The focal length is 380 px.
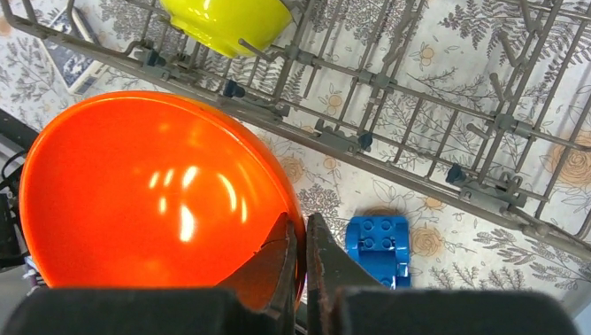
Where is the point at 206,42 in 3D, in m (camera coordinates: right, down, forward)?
(-0.069, -0.097, 0.300)

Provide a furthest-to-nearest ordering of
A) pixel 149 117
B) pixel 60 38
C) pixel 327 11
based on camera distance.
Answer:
pixel 327 11, pixel 60 38, pixel 149 117

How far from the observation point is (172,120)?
0.504 feet

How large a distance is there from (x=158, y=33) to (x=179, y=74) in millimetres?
137

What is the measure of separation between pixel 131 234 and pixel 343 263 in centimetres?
12.1

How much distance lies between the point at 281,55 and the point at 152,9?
0.173 m

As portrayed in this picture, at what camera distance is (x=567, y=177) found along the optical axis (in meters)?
0.308

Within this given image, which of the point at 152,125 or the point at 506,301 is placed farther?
the point at 152,125

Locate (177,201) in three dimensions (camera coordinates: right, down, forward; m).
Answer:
(-0.053, 0.015, 0.175)

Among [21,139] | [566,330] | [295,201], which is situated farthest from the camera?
[21,139]

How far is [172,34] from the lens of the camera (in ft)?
1.442

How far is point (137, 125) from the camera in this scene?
155 mm

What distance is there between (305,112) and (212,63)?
0.399 ft

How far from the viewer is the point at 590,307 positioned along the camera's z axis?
273 millimetres

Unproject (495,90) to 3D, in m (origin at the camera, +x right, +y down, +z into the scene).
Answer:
(0.173, -0.066, 0.326)

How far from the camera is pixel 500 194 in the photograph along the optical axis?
0.824ft

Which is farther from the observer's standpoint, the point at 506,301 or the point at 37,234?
the point at 37,234

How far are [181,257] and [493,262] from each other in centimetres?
27.5

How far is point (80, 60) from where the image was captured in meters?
0.464

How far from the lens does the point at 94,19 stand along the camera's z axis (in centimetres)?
47.9

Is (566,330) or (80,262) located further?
(80,262)

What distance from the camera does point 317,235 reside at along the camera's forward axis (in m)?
0.114

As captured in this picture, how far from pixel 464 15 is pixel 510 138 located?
4.56 inches
